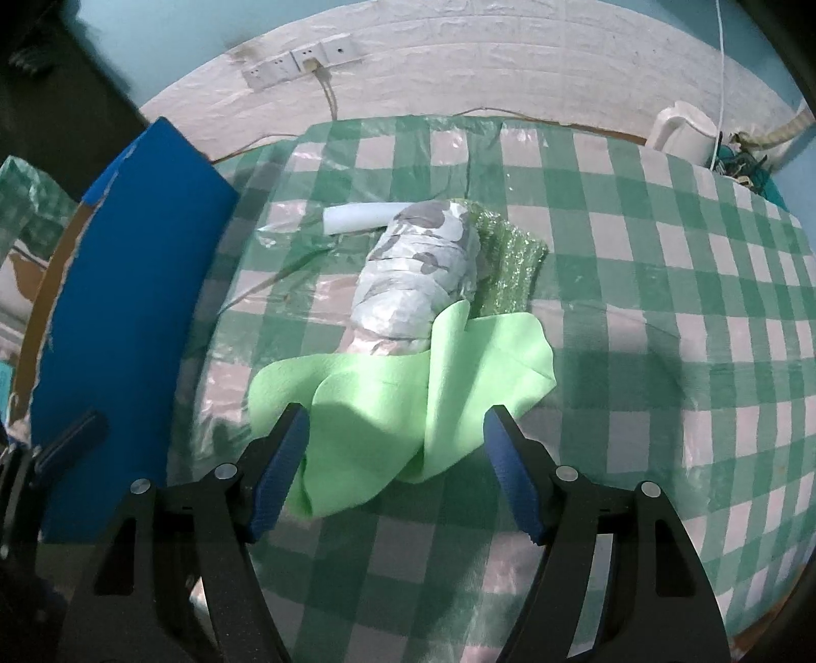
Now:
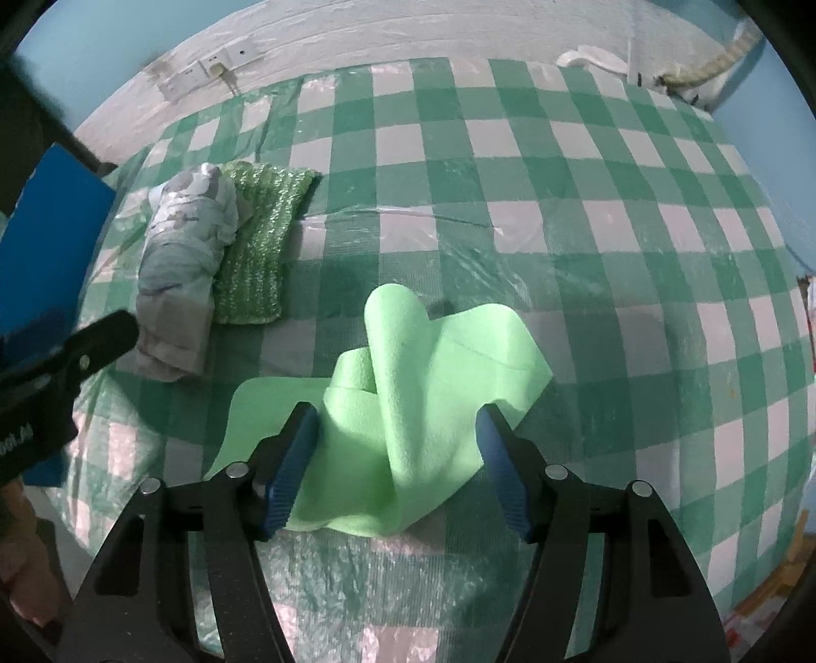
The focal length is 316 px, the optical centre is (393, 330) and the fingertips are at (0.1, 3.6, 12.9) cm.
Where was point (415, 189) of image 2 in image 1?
[629, 292]
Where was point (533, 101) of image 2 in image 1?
[697, 209]
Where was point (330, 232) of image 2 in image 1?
[566, 322]
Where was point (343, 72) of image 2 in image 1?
[546, 130]
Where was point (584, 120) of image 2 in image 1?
[727, 233]
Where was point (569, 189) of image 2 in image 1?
[720, 305]
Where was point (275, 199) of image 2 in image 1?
[511, 265]
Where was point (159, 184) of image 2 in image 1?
[337, 203]
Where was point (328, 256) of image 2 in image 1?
[567, 347]
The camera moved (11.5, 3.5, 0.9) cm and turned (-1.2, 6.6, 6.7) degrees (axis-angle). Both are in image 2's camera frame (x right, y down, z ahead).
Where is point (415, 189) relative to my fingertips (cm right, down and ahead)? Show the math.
Match in image 1: (629, 292)
Lens distortion: too large to triangulate
Depth: about 16.5 cm
Right of the camera: about 1.2 cm
Down from the camera: about -7.9 cm
From the fingertips = (right, down, depth) - fingertips = (1.2, -7.9, 16.5) - (0.1, 3.6, 12.9) = (1.1, -11.5, 3.6) cm
Between the fingers? no
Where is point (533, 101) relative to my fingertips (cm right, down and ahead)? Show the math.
Match in image 1: (697, 209)
Lens distortion: too large to triangulate
Depth: about 16.4 cm
Right of the camera: about 9.9 cm
Down from the camera: about -16.3 cm
From the fingertips = (right, down, depth) - fingertips = (9.9, -16.3, 16.4) - (0.1, 3.6, 12.9) = (9.8, -19.9, 3.5) cm
Between the fingers? no
